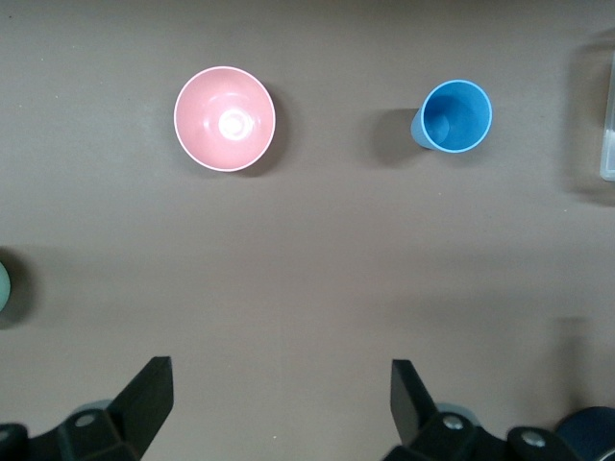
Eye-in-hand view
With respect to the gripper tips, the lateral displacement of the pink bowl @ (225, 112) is four inches left.
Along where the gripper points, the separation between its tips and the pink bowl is fifteen inches.
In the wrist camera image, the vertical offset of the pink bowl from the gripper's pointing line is seven inches up.
